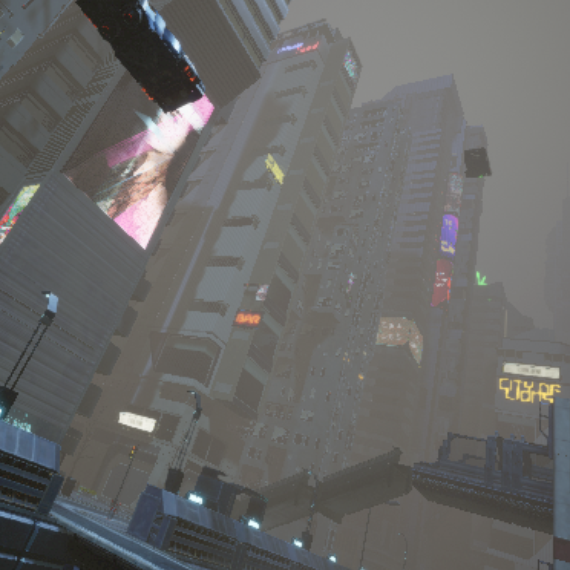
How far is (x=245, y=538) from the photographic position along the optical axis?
1019 inches

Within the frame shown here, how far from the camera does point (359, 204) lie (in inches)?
3185

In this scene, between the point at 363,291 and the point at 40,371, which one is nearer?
the point at 40,371

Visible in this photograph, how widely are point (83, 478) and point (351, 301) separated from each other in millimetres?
41111

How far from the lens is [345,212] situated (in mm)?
80512

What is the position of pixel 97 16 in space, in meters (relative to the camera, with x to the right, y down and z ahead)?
(-5.40, -7.73, 12.73)

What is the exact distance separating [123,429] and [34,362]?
27575 mm

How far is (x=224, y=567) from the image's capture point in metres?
24.5

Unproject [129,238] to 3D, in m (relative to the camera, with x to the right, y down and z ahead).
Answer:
(-10.55, -3.24, 31.72)

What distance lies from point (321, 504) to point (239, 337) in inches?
801

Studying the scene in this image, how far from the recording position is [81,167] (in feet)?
164

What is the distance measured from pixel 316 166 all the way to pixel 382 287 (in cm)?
2430

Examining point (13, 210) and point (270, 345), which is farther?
point (270, 345)

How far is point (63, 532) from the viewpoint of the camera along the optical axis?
1587 centimetres

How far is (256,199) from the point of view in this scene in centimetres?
6131

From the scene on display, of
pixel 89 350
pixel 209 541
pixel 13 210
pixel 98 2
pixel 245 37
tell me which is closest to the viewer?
pixel 98 2

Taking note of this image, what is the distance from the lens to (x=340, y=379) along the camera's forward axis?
2653 inches

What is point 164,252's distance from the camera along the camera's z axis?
64.8m

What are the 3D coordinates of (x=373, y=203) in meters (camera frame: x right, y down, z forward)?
(13.68, -13.70, 80.25)

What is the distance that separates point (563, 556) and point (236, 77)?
37.7 metres

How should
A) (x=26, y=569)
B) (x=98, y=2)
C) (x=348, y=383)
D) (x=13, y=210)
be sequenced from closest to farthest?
1. (x=98, y=2)
2. (x=26, y=569)
3. (x=13, y=210)
4. (x=348, y=383)

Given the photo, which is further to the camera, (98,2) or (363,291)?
(363,291)

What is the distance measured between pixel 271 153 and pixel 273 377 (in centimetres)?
3205
